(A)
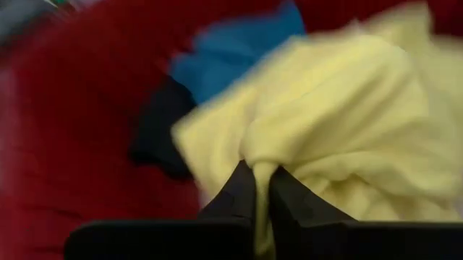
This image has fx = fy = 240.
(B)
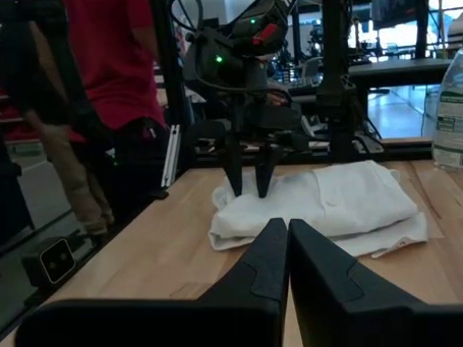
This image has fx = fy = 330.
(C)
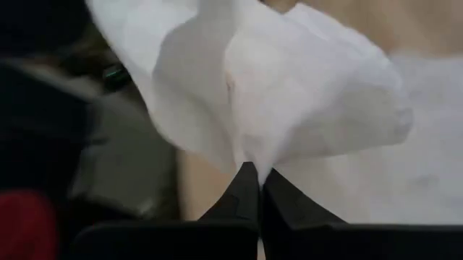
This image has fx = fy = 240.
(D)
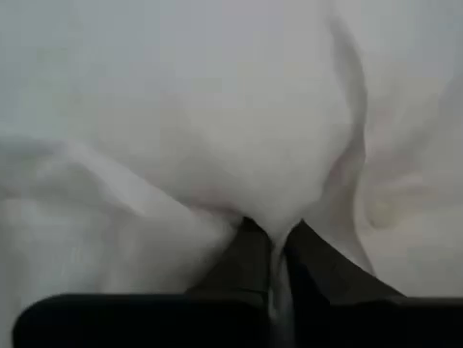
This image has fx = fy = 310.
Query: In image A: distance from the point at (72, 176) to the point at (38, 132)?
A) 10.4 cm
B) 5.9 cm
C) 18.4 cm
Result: B)
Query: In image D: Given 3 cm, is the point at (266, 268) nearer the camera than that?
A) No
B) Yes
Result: A)
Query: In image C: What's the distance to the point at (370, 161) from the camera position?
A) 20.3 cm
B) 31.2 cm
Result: B)
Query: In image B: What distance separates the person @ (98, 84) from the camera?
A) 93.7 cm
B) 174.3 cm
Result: A)
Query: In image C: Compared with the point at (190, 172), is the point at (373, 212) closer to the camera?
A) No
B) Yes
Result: B)
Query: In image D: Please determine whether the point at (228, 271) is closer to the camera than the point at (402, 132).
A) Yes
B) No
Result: A)
